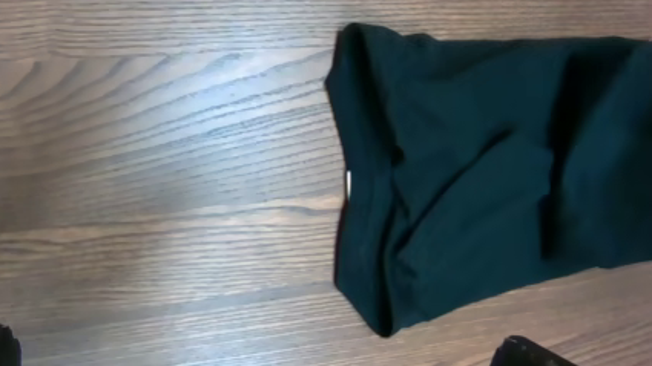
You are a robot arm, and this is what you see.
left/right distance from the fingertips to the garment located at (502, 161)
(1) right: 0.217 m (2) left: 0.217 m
1
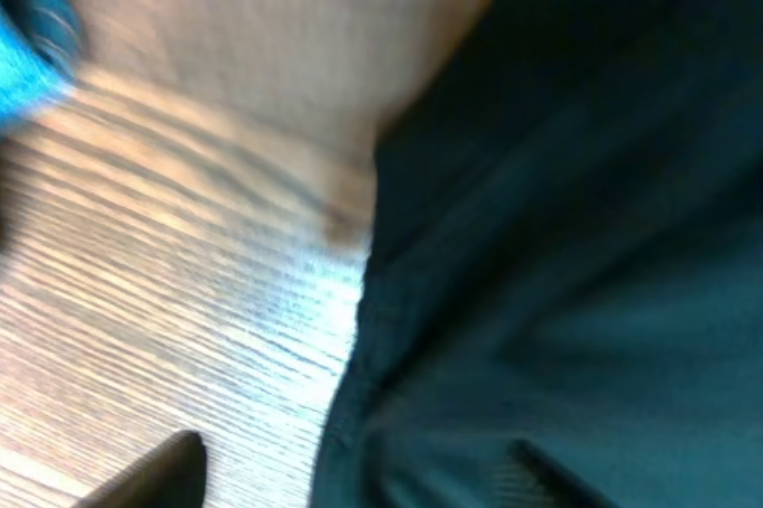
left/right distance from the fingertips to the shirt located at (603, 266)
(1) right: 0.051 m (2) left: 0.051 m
1
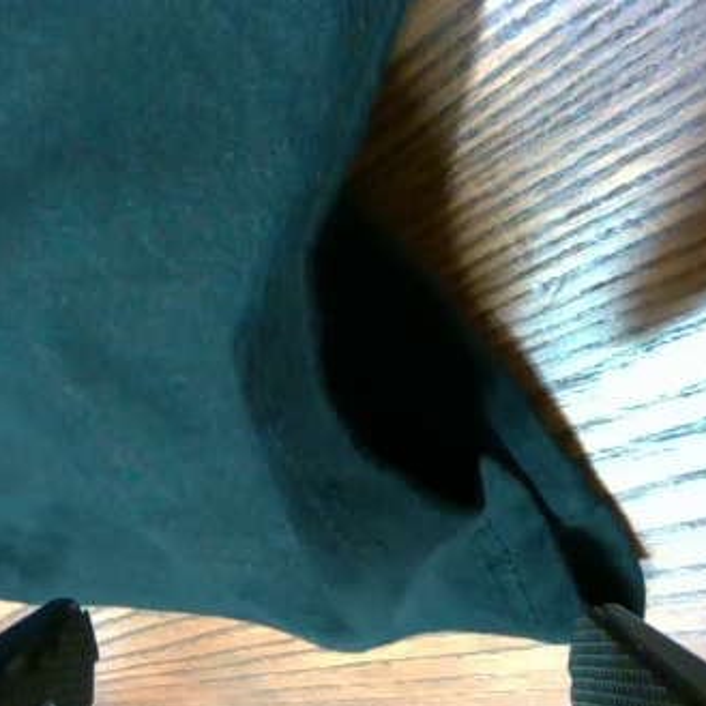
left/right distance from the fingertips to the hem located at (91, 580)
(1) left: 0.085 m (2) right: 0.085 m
1
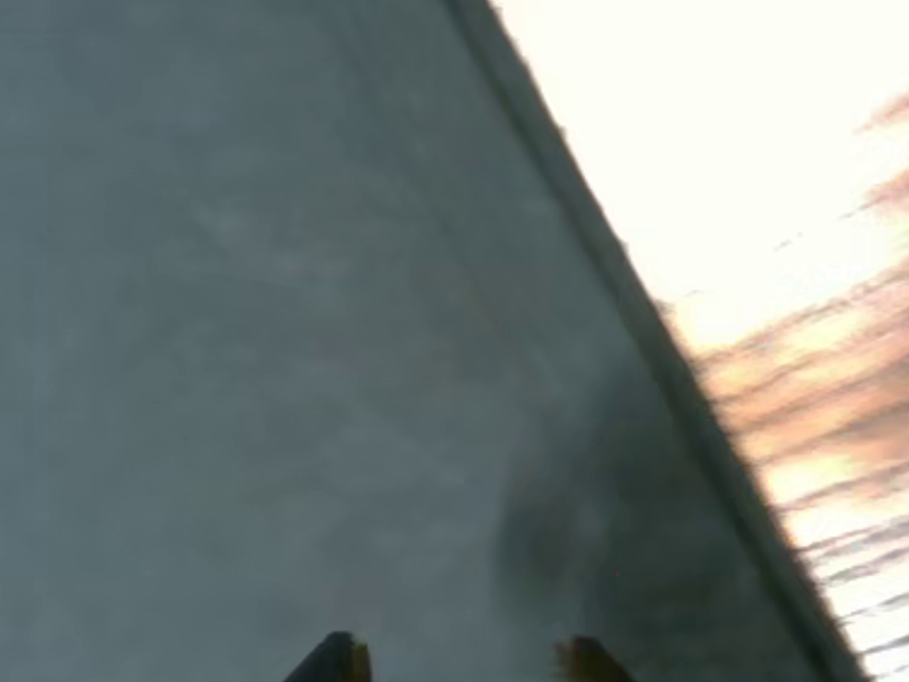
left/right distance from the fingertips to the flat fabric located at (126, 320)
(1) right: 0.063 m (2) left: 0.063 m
2
